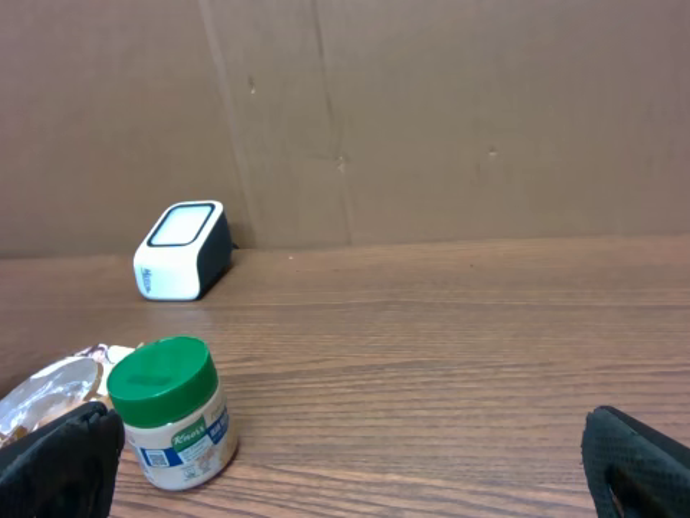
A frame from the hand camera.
Q: If pixel size alone were used to judge real size, would that method underestimate or overestimate the white barcode scanner relative to the green-lidded jar?
(1) underestimate (2) overestimate
A: (1)
Q: A caption banner slides in from one edge of the photo. From which edge, top or bottom, must it come to cover the white barcode scanner before the green-lidded jar?
(1) bottom (2) top
A: (2)
